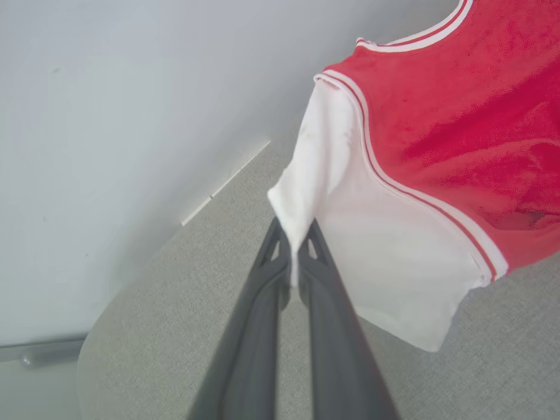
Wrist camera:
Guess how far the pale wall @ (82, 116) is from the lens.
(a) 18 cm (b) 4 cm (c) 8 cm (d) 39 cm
(d)
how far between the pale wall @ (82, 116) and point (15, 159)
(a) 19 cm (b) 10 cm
(b)
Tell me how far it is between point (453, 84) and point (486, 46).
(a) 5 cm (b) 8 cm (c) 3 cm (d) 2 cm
(a)
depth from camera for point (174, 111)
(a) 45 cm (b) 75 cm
(a)
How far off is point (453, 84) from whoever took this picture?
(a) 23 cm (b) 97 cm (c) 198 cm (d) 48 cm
(a)
